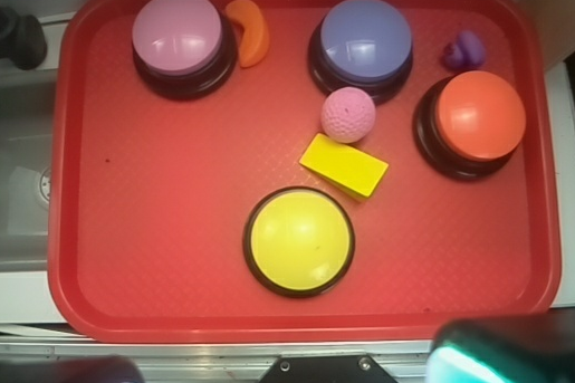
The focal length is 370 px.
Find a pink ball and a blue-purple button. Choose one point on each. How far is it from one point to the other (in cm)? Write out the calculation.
Pink ball: pixel (347, 115), depth ≈ 26.8 cm
Blue-purple button: pixel (366, 39), depth ≈ 27.5 cm
Offset across the image ≈ 6.4 cm
Depth offset = 27.5 − 26.8 = 0.7 cm
Straight-line distance = √(offset across the image² + depth offset²) = √(6.4² + 0.7²) = 6.4 cm
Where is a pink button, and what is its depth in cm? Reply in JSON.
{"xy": [178, 32], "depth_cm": 27.7}
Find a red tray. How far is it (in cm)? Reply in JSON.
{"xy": [77, 254], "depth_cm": 29.3}
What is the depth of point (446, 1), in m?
0.310
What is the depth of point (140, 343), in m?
0.280
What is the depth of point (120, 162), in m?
0.301
